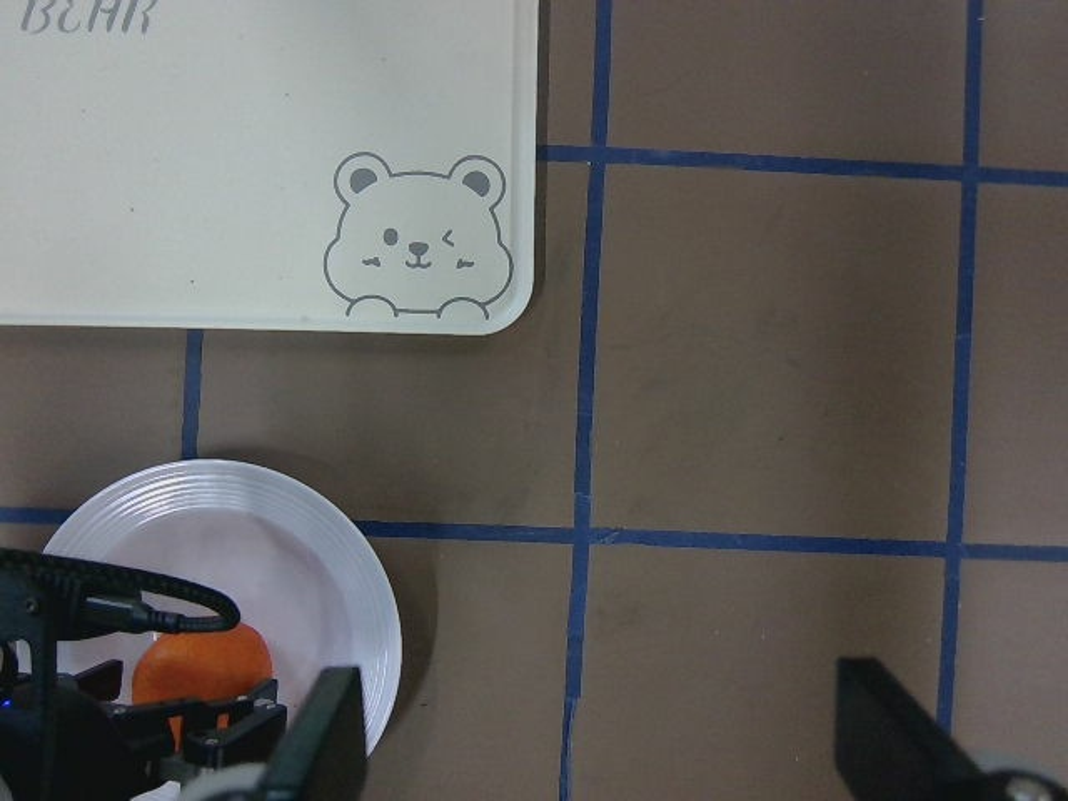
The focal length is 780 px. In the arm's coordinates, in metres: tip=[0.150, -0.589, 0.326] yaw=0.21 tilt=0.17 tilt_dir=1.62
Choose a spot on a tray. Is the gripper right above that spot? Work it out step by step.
Tray: pixel (221, 162)
Spot straight below the gripper: (545, 521)
Gap right in the picture ≈ -0.195 m
Gap up in the picture ≈ 0.227 m
Picture right, in the arm's axes = (cos(yaw), sin(yaw)) = (cos(0.21), sin(0.21)) = (0.978, 0.208)
Picture up, in the arm's axes = (-sin(yaw), cos(yaw)) = (-0.208, 0.978)
Move = gap right × picture right + gap up × picture up = -0.195 × (0.978, 0.208) + 0.227 × (-0.208, 0.978) = (-0.238, 0.181) m
New position = tip + move = (0.150, -0.589) + (-0.238, 0.181) = (-0.088, -0.408) m
Length of the move = √((-0.238)² + 0.181²) = 0.299 m
Lined up (within 0.02 m)? 0.299 ≥ 0.02, so no
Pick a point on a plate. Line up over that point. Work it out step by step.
Plate: pixel (236, 526)
Spot straight below the gripper: (545, 521)
Gap right in the picture ≈ -0.186 m
Gap up in the picture ≈ 0.004 m
Picture right, in the arm's axes = (cos(yaw), sin(yaw)) = (cos(0.21), sin(0.21)) = (0.978, 0.208)
Picture up, in the arm's axes = (-sin(yaw), cos(yaw)) = (-0.208, 0.978)
Move = gap right × picture right + gap up × picture up = -0.186 × (0.978, 0.208) + 0.004 × (-0.208, 0.978) = (-0.183, -0.035) m
New position = tip + move = (0.150, -0.589) + (-0.183, -0.035) = (-0.033, -0.624) m
Length of the move = √((-0.183)² + (-0.035)²) = 0.186 m
Already lined up (within 0.02 m)? 0.186 ≥ 0.02, so no
